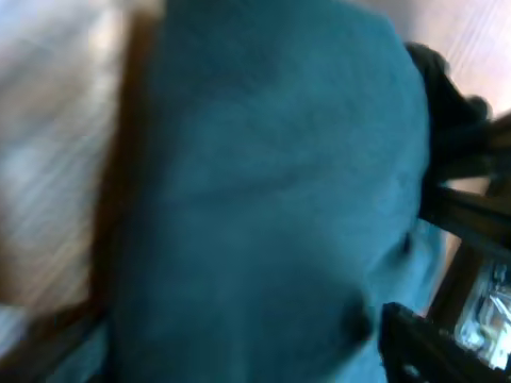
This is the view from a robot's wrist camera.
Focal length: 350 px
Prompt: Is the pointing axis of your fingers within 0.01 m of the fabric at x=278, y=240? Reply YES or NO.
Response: NO

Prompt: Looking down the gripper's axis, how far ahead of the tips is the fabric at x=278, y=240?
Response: 0.7 cm

